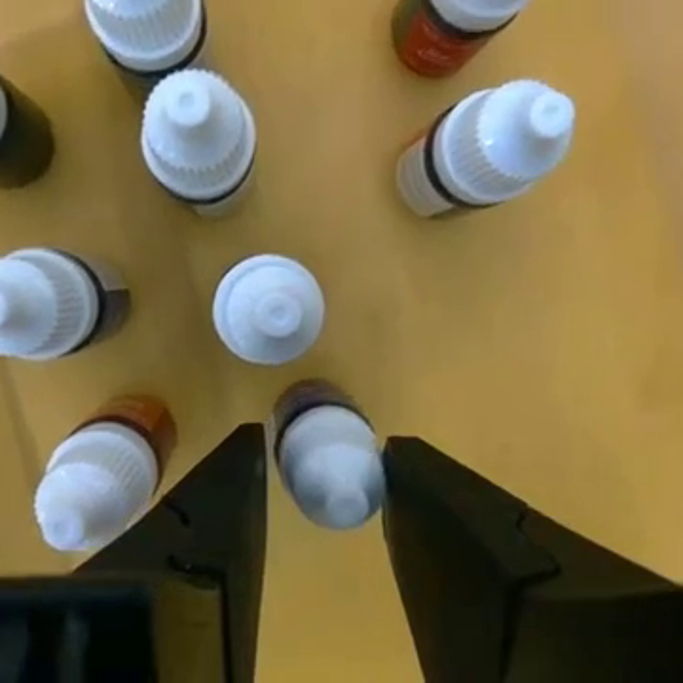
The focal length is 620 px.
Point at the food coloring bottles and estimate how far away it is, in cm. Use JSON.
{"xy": [270, 310], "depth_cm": 8.6}
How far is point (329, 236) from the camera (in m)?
0.13
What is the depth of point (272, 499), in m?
0.14
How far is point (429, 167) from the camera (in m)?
0.11
